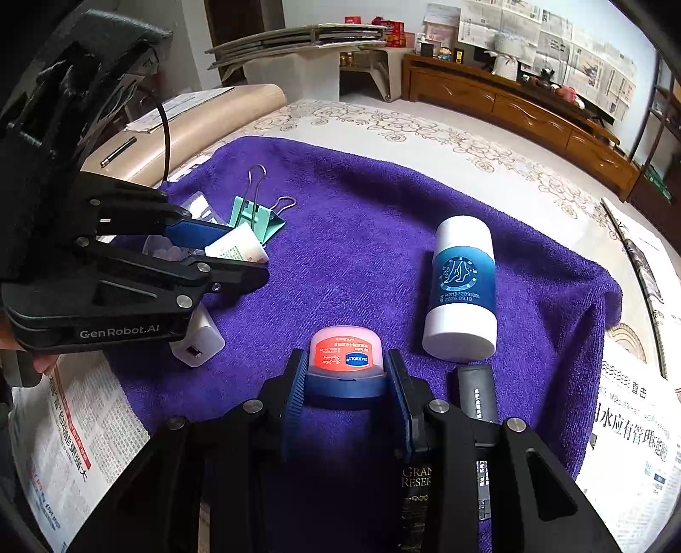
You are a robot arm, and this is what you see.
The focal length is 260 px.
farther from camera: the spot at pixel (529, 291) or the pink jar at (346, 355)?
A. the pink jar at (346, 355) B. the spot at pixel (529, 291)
B.
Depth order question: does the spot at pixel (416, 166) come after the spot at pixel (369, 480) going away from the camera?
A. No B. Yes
B.
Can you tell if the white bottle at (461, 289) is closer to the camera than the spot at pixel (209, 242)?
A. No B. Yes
B.
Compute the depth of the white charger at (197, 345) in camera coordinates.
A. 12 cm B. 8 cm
A.
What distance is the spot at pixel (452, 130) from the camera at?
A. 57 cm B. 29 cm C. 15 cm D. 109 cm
B.
